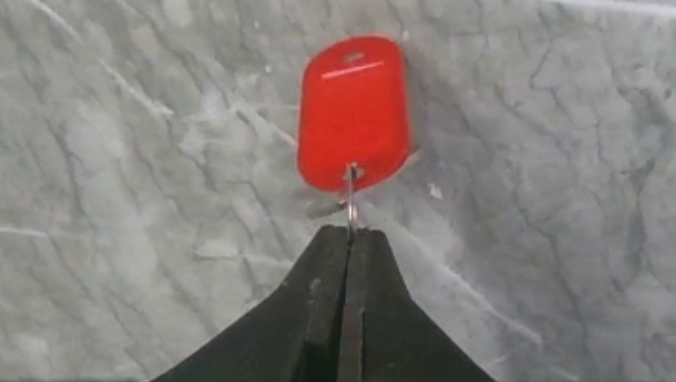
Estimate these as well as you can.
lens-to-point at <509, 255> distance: 20 cm
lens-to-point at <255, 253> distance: 21 cm
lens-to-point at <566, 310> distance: 20 cm
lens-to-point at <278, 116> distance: 20 cm
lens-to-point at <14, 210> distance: 22 cm
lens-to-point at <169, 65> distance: 20 cm
